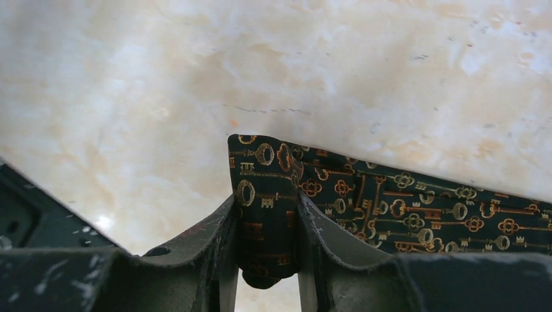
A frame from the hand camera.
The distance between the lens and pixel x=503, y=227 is 176 mm.
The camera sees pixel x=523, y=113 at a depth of 172 mm.
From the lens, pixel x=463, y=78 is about 173 mm away.
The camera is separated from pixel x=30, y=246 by 213 mm.
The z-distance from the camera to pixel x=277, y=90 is 186 mm.
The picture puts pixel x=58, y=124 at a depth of 206 mm.
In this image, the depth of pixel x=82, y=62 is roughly 198 mm.
